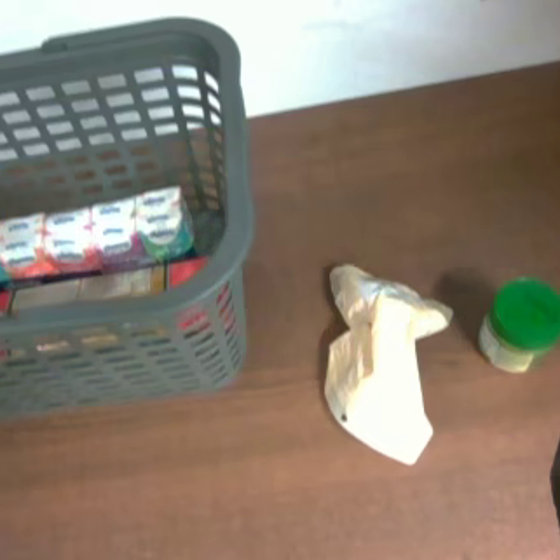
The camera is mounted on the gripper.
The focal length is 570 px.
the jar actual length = 9.7 cm
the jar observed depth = 52.3 cm
